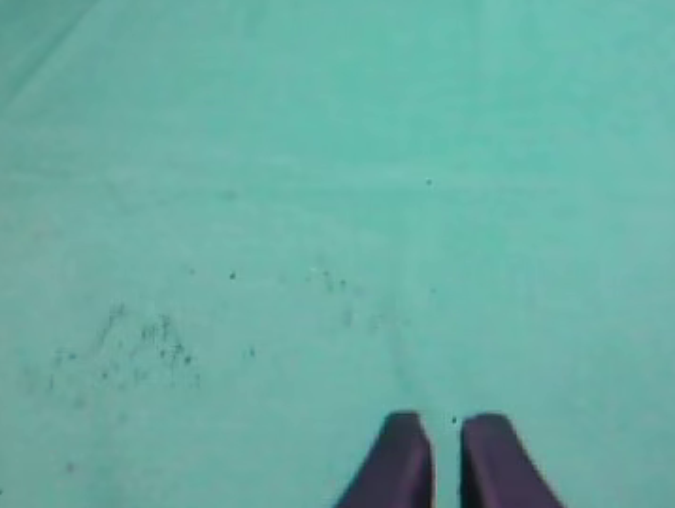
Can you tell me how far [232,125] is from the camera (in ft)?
1.46

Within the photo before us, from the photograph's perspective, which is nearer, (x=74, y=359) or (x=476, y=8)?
(x=74, y=359)

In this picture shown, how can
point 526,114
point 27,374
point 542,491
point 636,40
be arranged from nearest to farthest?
point 542,491 < point 27,374 < point 526,114 < point 636,40

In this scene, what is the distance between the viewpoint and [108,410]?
0.32m

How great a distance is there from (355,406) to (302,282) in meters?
0.07

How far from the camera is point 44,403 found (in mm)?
326

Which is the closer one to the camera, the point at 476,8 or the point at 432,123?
the point at 432,123

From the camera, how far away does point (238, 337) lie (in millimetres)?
337

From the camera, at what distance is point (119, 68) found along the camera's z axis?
503 mm

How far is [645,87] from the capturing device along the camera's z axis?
1.410ft

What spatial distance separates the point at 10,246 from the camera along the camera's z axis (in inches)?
15.54

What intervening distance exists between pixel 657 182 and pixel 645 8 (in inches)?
6.31

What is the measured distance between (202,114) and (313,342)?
0.562 ft

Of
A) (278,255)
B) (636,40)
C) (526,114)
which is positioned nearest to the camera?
(278,255)

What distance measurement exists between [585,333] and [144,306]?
16.2 cm

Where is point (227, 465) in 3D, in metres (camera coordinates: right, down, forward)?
(-0.033, 0.065, 0.295)

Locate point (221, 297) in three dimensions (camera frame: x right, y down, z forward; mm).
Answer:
(-43, 16, 354)

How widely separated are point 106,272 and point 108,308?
22 millimetres

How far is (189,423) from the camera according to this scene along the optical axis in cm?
31.0

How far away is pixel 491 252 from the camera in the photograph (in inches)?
13.90

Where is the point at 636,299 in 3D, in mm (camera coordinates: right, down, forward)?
(107, 16, 323)

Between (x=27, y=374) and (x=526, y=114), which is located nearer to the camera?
(x=27, y=374)

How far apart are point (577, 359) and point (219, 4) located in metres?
0.34
